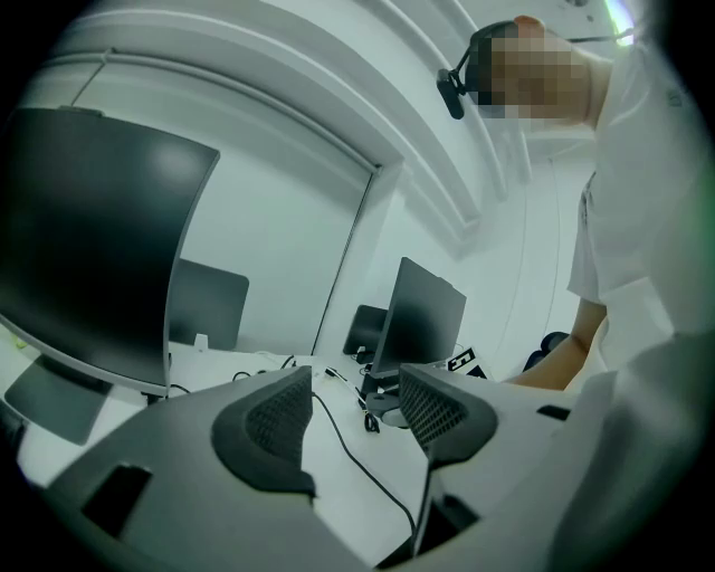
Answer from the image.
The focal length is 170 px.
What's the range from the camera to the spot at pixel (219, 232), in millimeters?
549 millimeters
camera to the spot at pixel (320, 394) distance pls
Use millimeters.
429 millimeters
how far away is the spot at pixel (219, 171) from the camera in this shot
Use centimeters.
48.5 centimeters
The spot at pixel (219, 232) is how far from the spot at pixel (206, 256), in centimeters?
11.0 centimeters
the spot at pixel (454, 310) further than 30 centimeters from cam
Yep
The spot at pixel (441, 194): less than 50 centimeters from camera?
Nope
